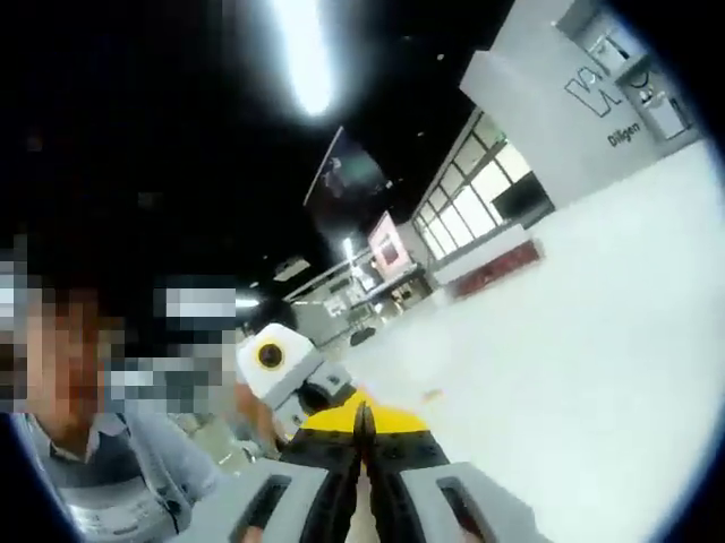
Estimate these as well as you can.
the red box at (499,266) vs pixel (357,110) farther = pixel (357,110)
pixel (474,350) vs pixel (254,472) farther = pixel (474,350)
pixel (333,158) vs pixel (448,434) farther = pixel (333,158)
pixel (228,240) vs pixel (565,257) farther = pixel (228,240)
